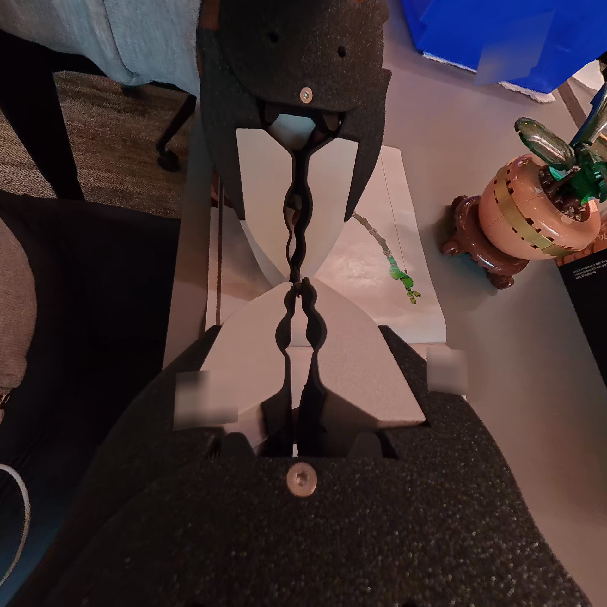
Q: Work out how far pixel [384, 34] is from the camera's viewpoint. Reply in plain English.
A: Somewhere near 32.9cm.
Q: Work out how far pixel [324, 110] is from the camera's viewpoint. Reply in plain English.
A: Somewhere near 12.2cm.
Q: Work out how far pixel [283, 524] is from the camera's viewpoint. Reply in plain English.
A: Somewhere near 4.3cm.
Q: Work out how far pixel [547, 101] is from the camera's viewpoint. Reply in plain English.
A: Somewhere near 39.7cm.
Q: Work out how far pixel [430, 203] is from the camera's viewpoint. Reply in plain English.
A: Somewhere near 24.9cm.
Q: Work out how far pixel [359, 600] is from the camera's viewpoint. Reply in plain English.
A: Somewhere near 3.7cm.
Q: Please determine how far apart pixel [283, 524] and pixel [430, 203] are. Reply in plain English.
A: roughly 27.7cm
Q: Depth to pixel [284, 200], please. Reply in plain English.
A: About 13.5cm from the camera.
